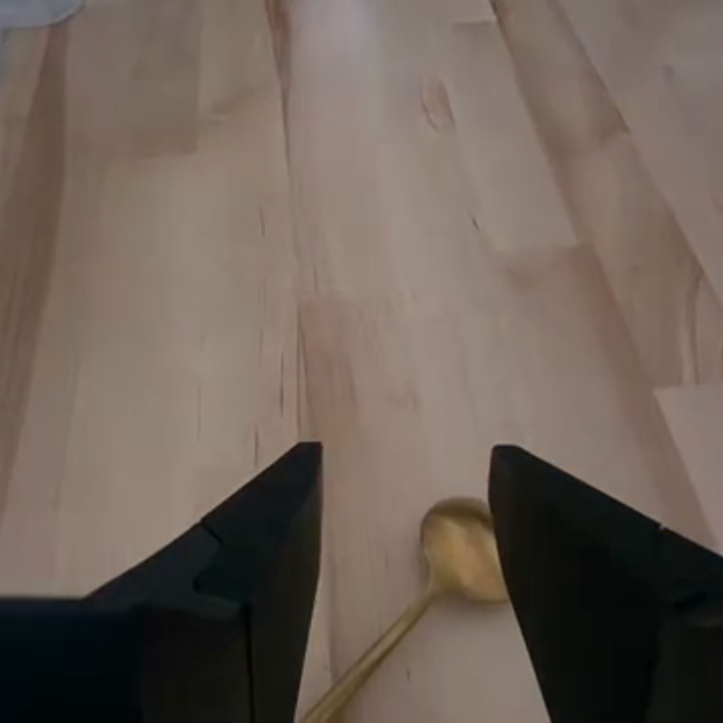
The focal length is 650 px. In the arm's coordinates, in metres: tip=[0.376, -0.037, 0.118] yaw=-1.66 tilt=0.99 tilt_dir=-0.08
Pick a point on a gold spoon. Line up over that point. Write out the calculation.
Gold spoon: pixel (458, 535)
Going straight down, the gripper lands at: (394, 658)
Error right in the picture ≈ 0.023 m
Error up in the picture ≈ 0.037 m
Picture right, in the arm's axes = (cos(yaw), sin(yaw)) = (cos(-1.66), sin(-1.66)) = (-0.089, -0.996)
Picture up, in the arm's axes = (-sin(yaw), cos(yaw)) = (0.996, -0.089)
Move = error right × picture right + error up × picture up = 0.023 × (-0.089, -0.996) + 0.037 × (0.996, -0.089) = (0.035, -0.026) m
Target = tip + move = (0.376, -0.037) + (0.035, -0.026) = (0.411, -0.063) m
Length of the move = √(0.035² + (-0.026)²) = 0.044 m
Lined up before the move (within 0.02 m)? 0.044 ≥ 0.02, so no
